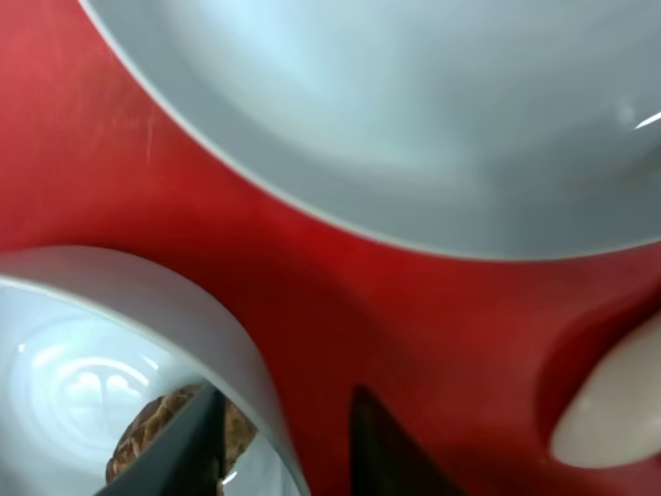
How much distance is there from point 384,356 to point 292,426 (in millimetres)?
35

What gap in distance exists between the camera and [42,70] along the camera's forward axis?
9.5 centimetres

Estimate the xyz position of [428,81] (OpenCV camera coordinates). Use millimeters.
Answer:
(21, -36, 100)

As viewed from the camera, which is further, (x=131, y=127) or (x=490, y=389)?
(x=490, y=389)

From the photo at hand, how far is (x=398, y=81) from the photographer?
3.91 inches

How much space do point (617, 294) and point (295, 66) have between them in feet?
0.331

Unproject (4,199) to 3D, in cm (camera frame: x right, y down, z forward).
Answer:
(-8.1, -1.2, 10.3)

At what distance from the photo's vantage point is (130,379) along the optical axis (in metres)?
0.119

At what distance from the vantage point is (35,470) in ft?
0.415

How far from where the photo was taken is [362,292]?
11.8cm

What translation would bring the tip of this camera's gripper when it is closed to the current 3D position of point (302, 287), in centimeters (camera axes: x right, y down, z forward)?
(0.2, -2.4, 2.2)

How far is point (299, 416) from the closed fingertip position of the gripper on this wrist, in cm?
3.8

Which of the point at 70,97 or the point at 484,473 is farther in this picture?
the point at 484,473

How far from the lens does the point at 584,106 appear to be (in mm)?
105

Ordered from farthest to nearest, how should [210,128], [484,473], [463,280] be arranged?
[484,473] > [463,280] > [210,128]

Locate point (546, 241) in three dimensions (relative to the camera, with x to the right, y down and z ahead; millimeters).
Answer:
(45, -1, 98)

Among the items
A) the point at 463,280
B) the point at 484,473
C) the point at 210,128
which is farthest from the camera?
the point at 484,473

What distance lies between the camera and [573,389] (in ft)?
0.434

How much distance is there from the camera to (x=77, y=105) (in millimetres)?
98

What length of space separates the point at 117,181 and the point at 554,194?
0.343ft

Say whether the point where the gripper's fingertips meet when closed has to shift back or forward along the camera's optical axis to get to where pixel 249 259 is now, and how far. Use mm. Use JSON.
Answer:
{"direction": "forward", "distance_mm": 18}

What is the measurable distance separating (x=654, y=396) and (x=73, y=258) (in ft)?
0.486

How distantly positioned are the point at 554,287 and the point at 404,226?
50mm

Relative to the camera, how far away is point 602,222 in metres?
0.102

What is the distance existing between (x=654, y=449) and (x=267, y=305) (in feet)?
0.375

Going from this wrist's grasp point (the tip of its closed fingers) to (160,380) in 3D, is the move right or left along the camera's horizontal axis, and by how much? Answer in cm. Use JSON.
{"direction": "left", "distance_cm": 3.7}
